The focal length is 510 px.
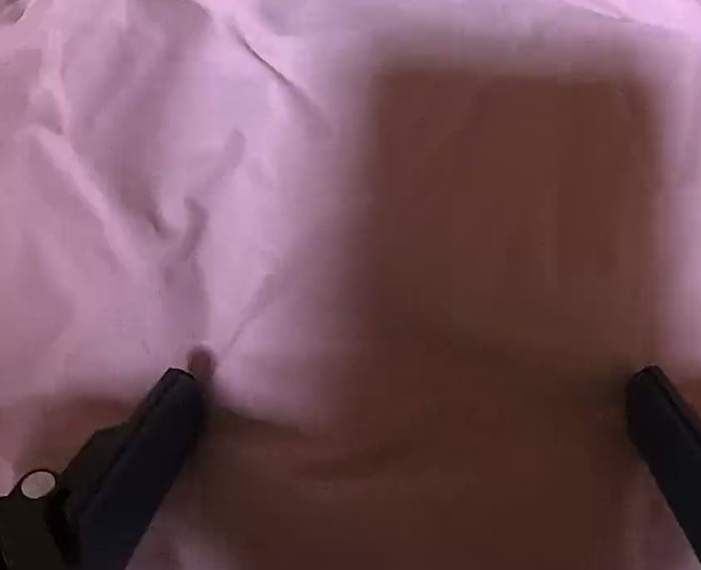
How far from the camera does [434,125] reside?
10.8 cm

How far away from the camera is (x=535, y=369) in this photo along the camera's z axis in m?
0.091

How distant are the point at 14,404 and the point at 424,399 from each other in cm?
8.9

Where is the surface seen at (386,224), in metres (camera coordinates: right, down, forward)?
(0.007, -0.012, 0.101)

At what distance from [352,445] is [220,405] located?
0.026 metres

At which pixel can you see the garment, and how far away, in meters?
(343, 106), 0.111 meters

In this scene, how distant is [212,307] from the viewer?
0.325 feet

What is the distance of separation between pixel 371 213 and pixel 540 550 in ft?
0.240

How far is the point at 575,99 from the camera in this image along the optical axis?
0.106m

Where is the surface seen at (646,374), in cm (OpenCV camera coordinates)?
(5.5, 1.8, 8.4)

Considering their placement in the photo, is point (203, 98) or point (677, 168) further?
point (203, 98)

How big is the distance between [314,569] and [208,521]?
21 mm

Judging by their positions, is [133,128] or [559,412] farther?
[133,128]

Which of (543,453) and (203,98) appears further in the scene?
(203,98)

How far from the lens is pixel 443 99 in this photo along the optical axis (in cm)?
11.0

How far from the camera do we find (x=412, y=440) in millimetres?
88

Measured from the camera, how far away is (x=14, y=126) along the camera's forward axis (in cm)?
11.3

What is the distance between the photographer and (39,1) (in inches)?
5.11
